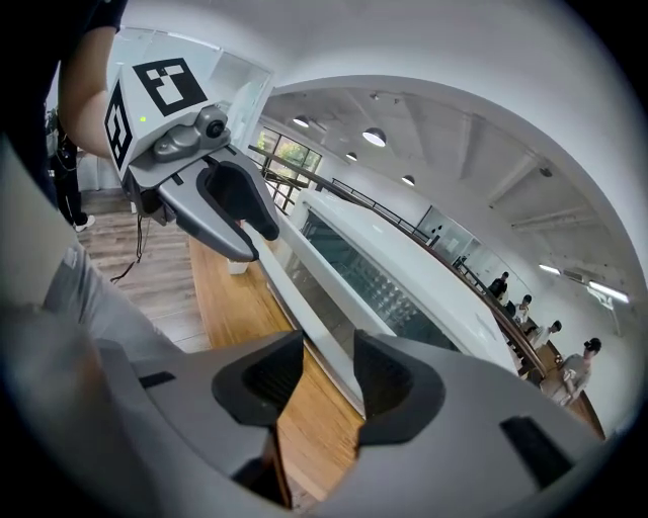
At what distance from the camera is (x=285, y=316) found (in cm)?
34.1

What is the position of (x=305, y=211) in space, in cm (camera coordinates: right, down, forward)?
(-3.9, -7.9, 25.3)

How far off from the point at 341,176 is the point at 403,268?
6.98 metres

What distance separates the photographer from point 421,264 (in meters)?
0.21

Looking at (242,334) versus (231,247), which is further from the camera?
(242,334)

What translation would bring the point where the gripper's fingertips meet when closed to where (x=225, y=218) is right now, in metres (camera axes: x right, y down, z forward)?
(-0.078, -0.087, 0.005)

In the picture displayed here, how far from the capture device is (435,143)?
2.89 metres

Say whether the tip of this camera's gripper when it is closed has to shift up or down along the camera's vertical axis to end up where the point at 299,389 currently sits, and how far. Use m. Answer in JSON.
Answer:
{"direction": "down", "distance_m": 0.186}

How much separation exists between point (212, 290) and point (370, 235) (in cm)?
34.9

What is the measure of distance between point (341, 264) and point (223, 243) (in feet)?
1.35

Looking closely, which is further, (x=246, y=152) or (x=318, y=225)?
(x=246, y=152)

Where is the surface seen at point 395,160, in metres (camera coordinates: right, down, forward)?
(2.426, -3.543, 4.722)

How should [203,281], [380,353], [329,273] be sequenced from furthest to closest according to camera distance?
[203,281] > [329,273] > [380,353]

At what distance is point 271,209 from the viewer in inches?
6.04

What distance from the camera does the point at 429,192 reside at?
14.648 ft

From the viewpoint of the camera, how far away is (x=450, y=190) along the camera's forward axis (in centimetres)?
405.9

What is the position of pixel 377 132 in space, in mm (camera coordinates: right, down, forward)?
(941, -2429, 2376)

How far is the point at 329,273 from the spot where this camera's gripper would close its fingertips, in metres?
0.06

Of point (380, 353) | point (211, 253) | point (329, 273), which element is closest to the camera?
point (380, 353)

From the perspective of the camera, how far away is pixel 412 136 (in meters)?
3.14

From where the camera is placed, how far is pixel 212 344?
215 mm

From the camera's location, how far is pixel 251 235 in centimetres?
15.4

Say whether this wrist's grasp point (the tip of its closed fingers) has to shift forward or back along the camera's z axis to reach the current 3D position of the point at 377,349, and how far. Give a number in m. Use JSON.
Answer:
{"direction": "back", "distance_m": 0.035}

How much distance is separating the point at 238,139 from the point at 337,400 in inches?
133.45

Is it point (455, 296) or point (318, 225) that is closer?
point (455, 296)

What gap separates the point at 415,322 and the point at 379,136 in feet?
10.95

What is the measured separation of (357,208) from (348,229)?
0.493 feet
